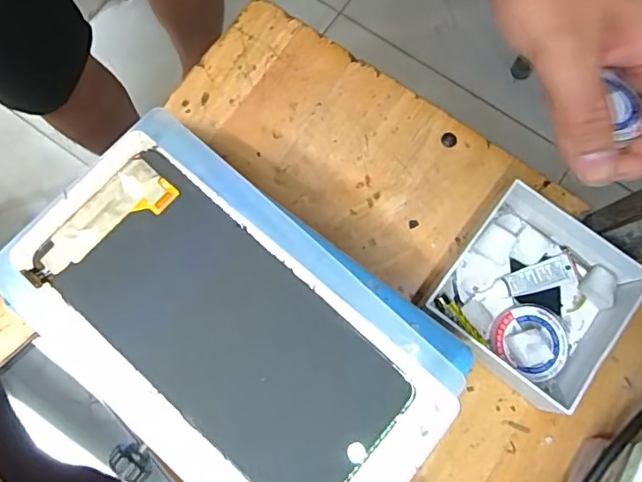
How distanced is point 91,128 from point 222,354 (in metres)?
0.70

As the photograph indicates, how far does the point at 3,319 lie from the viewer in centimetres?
36.7

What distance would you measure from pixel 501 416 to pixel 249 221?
0.22 meters

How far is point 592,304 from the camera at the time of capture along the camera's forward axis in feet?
1.21

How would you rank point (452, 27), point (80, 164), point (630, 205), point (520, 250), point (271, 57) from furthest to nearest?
point (452, 27) > point (80, 164) > point (271, 57) > point (520, 250) > point (630, 205)

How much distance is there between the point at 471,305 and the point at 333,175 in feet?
0.42

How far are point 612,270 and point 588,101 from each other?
169 mm

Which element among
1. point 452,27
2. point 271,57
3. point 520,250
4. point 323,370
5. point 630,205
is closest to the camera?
point 323,370

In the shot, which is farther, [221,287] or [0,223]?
[0,223]

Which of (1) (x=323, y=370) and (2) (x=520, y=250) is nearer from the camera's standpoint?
(1) (x=323, y=370)

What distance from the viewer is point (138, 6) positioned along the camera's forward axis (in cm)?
119.0

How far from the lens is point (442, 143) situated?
0.40 metres

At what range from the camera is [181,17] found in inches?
32.66

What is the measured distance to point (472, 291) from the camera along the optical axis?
1.222 feet

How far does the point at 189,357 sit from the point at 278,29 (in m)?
0.28

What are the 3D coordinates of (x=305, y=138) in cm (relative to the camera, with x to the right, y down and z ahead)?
(-1.1, -7.5, 39.6)

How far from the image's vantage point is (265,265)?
0.24 meters

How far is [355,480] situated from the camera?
0.22 metres

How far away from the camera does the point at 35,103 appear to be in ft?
2.26

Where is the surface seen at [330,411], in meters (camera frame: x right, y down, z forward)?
(0.004, 0.069, 0.228)

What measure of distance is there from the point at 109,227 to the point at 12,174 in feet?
3.38

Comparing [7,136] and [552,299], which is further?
[7,136]

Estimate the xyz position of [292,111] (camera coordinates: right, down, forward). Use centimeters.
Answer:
(-2.1, -9.6, 40.0)
